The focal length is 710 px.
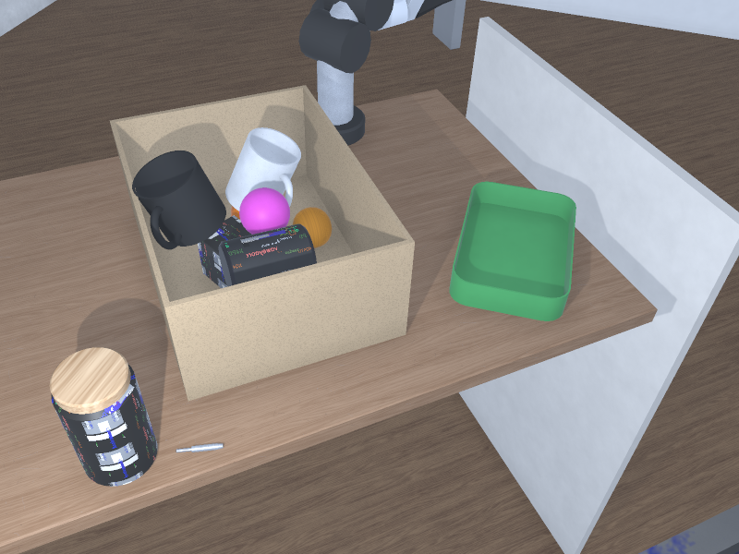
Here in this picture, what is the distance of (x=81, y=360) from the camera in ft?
2.396

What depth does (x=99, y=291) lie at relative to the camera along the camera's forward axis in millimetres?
1015

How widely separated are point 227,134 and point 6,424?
0.523 meters

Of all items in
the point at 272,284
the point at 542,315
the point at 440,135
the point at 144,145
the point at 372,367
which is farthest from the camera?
the point at 440,135

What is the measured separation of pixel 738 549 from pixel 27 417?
767 mm

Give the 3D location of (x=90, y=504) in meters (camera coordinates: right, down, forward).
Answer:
(-0.307, 0.251, 0.781)

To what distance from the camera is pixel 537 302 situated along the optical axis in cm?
97.6

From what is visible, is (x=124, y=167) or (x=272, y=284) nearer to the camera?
(x=272, y=284)

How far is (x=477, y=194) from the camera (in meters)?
1.164

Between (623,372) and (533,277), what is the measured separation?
357 millimetres

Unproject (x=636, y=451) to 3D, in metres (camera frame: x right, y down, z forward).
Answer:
(0.716, 0.466, 1.894)

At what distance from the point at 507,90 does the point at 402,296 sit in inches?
25.46

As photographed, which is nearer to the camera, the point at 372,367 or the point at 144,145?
the point at 372,367

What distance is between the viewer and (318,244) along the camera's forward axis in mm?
1062

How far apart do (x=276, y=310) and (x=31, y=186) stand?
60.3cm

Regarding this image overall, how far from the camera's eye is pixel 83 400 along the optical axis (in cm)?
69.5

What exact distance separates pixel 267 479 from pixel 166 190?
3.424 ft

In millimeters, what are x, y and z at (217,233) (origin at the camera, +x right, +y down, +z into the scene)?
(-214, -62, 995)

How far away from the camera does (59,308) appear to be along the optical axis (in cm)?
98.8

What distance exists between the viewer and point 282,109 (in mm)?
1119

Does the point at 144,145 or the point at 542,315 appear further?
the point at 144,145

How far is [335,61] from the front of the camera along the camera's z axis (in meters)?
1.173

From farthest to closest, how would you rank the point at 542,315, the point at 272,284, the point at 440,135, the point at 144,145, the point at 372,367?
the point at 440,135, the point at 144,145, the point at 542,315, the point at 372,367, the point at 272,284
